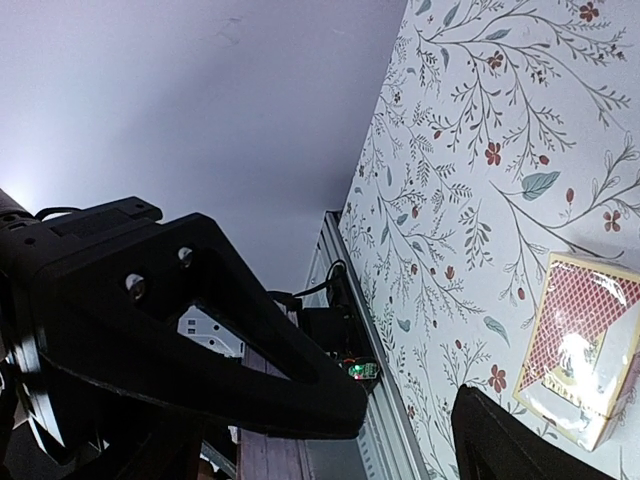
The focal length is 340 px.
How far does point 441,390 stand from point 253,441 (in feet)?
0.82

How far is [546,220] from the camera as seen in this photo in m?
0.18

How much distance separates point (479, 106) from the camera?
23.9 centimetres

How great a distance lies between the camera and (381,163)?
0.41 metres

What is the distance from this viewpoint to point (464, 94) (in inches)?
10.06

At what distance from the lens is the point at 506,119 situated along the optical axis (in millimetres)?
211

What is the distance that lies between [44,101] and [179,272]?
1.693 feet

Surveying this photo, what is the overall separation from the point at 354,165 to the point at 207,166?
0.24 metres

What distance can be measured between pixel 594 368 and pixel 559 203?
0.10m

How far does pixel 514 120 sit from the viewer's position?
0.668 ft

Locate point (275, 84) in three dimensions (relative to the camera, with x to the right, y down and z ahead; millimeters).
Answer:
(-66, -217, 445)

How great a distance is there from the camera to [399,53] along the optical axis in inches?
14.29

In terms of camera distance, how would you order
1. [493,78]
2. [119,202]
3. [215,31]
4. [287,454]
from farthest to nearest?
[215,31]
[493,78]
[119,202]
[287,454]

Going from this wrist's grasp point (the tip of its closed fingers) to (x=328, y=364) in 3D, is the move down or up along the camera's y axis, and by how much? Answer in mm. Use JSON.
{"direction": "up", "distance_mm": 19}

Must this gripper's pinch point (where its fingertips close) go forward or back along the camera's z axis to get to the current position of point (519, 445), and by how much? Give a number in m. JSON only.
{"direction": "back", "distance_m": 0.035}

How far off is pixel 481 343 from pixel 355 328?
21.9 cm

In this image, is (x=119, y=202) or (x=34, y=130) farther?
(x=34, y=130)

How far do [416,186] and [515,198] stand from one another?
0.430 ft

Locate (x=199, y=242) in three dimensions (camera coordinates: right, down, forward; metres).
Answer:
(-0.036, 0.001, 0.096)

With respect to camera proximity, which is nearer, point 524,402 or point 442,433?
point 524,402

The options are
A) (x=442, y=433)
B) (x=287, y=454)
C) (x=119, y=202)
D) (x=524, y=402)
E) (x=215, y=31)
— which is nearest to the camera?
(x=287, y=454)

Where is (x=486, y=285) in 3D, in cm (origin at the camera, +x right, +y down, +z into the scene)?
(12.0, 3.4, 22.9)

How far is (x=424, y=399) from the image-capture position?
28.8 cm

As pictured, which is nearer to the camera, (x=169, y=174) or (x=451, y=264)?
(x=451, y=264)

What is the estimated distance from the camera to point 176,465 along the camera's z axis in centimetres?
7.9

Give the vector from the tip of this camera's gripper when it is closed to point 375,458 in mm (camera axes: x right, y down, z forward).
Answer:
(64, 217, 262)

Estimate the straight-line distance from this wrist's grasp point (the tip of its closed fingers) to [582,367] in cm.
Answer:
13.2
